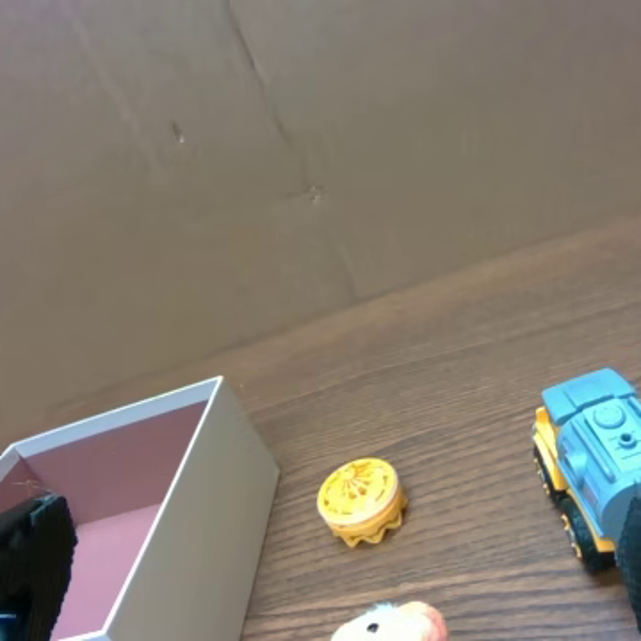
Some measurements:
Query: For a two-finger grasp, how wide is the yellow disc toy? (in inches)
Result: approx. 1.9 in
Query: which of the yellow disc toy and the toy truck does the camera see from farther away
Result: the yellow disc toy
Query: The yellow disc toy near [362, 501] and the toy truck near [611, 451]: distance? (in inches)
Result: approx. 6.0 in
